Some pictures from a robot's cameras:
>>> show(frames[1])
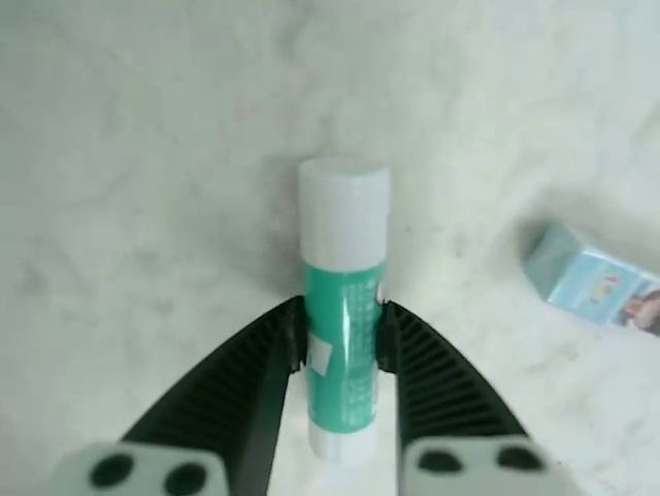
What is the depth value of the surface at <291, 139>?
12.2 centimeters

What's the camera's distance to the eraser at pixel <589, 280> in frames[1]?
12.9 centimeters

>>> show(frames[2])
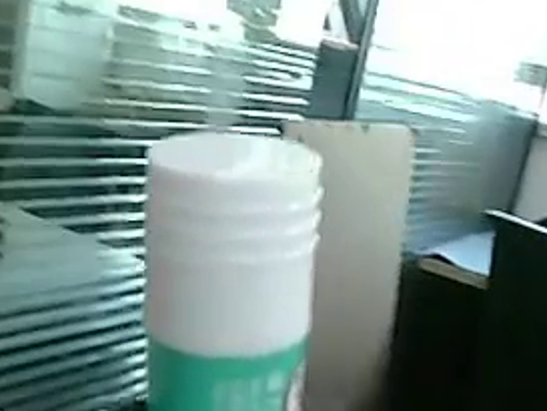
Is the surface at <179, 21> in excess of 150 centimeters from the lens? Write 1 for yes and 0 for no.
0

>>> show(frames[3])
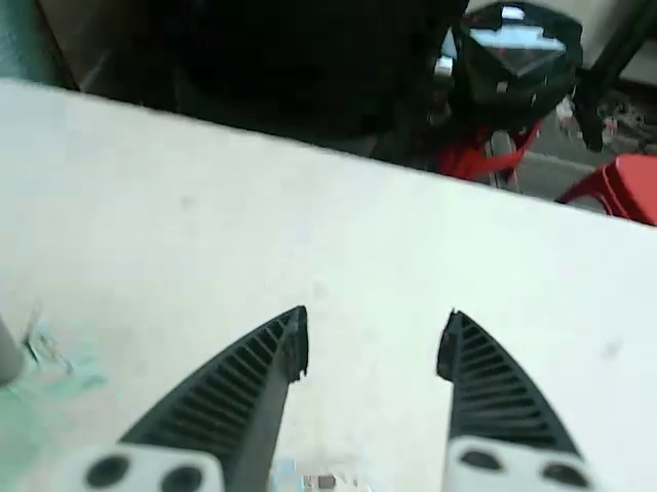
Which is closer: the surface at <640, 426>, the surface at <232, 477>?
the surface at <232, 477>

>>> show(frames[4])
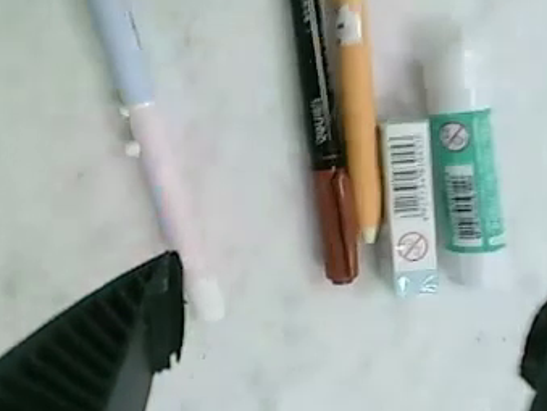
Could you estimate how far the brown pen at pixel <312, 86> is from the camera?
24.8 centimeters

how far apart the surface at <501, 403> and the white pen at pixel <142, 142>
16.3 centimeters

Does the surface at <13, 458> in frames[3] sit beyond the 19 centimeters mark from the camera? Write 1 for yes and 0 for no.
1

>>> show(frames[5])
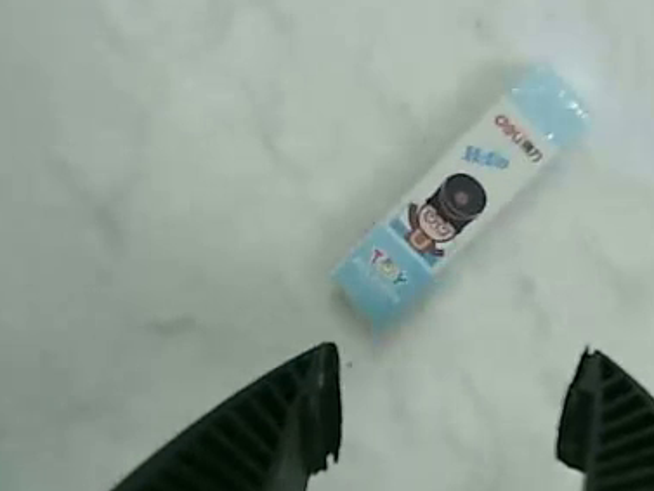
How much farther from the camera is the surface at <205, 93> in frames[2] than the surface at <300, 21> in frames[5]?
99.0 centimeters

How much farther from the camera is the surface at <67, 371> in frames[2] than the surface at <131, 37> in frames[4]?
82.3 centimeters

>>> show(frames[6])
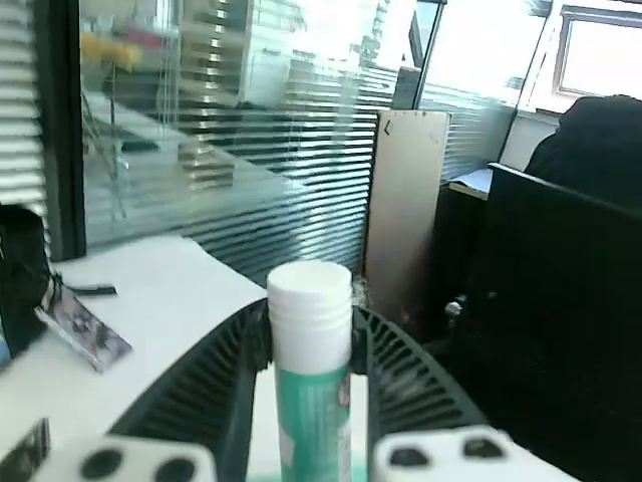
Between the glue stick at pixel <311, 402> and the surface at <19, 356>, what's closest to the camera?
the glue stick at pixel <311, 402>

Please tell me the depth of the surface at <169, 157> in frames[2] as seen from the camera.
11.1 centimeters

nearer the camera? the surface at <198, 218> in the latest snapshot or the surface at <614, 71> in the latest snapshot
the surface at <198, 218> in the latest snapshot

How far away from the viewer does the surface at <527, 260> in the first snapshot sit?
14.0 centimeters

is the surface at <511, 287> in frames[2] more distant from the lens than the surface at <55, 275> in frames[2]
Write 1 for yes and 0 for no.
0

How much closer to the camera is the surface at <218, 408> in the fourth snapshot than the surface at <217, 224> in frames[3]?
10.8 centimeters

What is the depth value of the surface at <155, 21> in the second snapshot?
107.8 centimeters

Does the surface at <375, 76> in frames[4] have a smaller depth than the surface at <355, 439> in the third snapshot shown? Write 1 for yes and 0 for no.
1

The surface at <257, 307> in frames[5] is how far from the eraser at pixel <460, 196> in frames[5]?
5.8 centimeters

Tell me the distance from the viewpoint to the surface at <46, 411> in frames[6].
43.5 centimeters

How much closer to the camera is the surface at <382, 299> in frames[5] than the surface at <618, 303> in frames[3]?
23.1 centimeters

